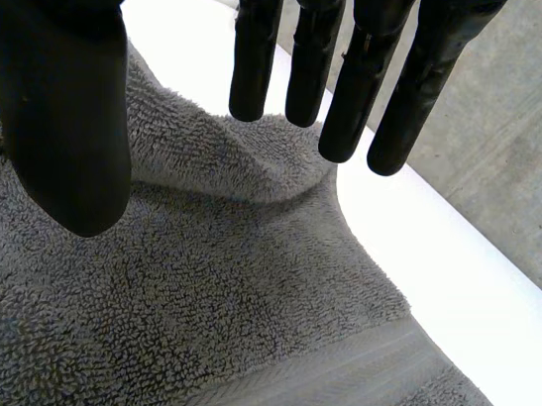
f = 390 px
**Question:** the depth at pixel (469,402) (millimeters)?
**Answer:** 217 mm

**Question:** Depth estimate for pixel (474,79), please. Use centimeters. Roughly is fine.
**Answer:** 55 cm

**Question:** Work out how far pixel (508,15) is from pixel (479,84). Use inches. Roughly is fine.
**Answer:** 4 in

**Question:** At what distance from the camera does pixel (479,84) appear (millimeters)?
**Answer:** 542 mm

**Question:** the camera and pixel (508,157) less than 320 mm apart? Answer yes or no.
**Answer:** no

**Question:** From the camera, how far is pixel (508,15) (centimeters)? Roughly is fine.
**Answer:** 52 cm

